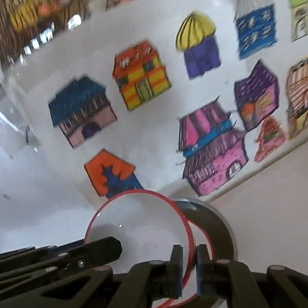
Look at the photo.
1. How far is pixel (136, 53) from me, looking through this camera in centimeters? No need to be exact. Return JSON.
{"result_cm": 18}
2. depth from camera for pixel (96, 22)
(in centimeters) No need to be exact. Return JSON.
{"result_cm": 16}
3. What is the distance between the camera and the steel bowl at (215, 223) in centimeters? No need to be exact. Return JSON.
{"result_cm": 21}
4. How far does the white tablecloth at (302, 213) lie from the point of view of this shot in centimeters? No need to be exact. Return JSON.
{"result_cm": 23}
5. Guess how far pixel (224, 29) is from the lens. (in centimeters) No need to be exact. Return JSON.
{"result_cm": 19}
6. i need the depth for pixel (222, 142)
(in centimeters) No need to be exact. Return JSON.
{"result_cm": 25}
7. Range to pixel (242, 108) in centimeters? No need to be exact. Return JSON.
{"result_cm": 23}
